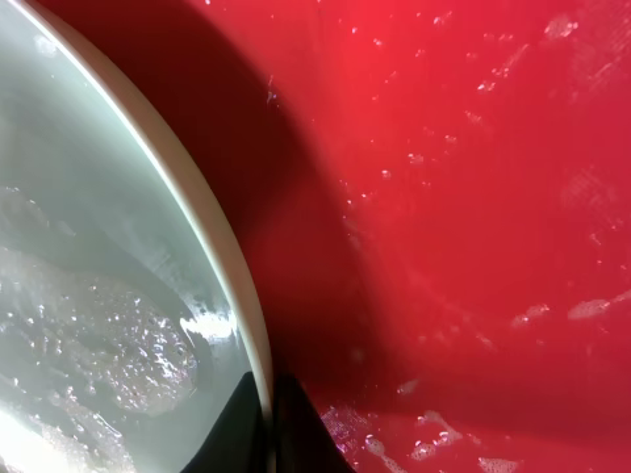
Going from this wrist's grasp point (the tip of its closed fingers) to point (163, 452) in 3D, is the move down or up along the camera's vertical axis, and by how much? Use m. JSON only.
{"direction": "down", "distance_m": 0.025}

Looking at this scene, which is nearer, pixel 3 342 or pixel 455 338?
pixel 455 338

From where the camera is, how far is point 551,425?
8.1 centimetres

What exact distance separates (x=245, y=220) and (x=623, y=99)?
0.062m

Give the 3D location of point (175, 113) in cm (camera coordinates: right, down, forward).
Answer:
(-2.7, -2.4, 8.1)

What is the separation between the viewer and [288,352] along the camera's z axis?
0.094m

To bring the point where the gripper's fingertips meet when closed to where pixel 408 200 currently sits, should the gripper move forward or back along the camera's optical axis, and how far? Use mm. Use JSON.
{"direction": "back", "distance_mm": 21}

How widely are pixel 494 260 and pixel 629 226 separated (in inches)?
0.71

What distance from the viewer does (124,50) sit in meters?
0.079

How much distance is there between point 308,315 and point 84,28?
74 mm

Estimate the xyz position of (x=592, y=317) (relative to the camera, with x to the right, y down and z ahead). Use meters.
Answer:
(0.043, 0.013, 0.072)

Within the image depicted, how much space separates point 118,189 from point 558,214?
0.266ft

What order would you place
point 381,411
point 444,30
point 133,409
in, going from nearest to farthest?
point 444,30
point 381,411
point 133,409

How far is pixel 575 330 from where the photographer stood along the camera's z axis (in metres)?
0.073

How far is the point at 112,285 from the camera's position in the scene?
10.0 centimetres

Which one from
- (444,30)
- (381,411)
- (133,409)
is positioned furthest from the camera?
(133,409)

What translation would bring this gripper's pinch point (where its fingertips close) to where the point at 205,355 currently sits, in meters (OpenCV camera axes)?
(-0.015, -0.007, 0.002)

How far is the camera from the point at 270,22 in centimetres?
7.0

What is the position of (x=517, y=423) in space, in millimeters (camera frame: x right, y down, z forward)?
(37, 35, 83)

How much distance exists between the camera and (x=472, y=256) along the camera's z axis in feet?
0.242

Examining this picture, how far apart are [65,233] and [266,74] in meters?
0.065

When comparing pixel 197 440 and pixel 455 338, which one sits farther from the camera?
pixel 197 440

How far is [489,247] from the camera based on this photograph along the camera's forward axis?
0.073m

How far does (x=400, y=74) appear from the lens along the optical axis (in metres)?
0.067

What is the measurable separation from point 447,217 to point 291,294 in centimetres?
3.4

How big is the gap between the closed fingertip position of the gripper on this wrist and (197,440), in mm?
30
